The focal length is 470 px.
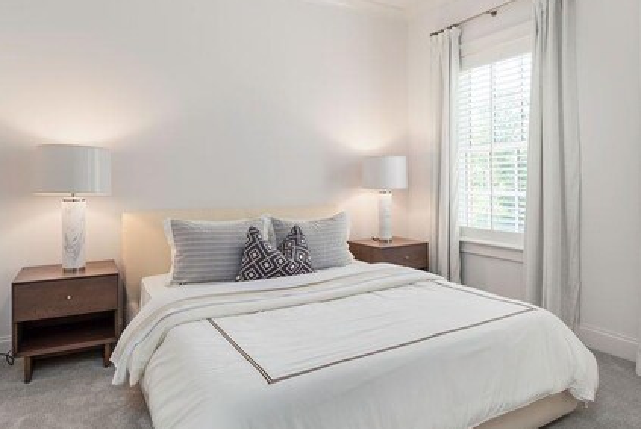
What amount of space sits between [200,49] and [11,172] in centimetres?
160

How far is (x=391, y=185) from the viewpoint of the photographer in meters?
4.26

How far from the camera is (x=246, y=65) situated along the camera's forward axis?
158 inches

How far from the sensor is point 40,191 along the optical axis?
9.94 ft

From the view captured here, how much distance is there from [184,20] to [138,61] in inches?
19.5

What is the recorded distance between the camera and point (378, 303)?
96.9 inches

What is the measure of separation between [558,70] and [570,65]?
82 millimetres

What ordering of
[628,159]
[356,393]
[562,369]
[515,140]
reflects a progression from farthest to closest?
[515,140] → [628,159] → [562,369] → [356,393]

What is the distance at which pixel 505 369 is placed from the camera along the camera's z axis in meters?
2.00

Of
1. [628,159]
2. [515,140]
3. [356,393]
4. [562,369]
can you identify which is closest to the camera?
[356,393]

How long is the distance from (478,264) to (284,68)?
244cm

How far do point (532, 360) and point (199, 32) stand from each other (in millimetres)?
3357

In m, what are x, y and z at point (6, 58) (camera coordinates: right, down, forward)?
(-2.07, -1.05, 3.27)

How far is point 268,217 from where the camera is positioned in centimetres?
359

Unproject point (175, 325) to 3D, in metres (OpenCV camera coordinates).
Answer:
(-0.65, 0.50, 2.23)

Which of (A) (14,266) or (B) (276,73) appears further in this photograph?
(B) (276,73)

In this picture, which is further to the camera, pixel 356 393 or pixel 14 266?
pixel 14 266

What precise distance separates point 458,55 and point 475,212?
1.42 m

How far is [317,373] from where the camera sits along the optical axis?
1.66 metres

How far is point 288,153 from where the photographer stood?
4238 millimetres

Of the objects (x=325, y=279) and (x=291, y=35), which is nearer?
(x=325, y=279)

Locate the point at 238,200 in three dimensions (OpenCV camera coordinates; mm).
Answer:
(-676, -123, 4039)

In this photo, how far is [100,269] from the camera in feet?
10.8
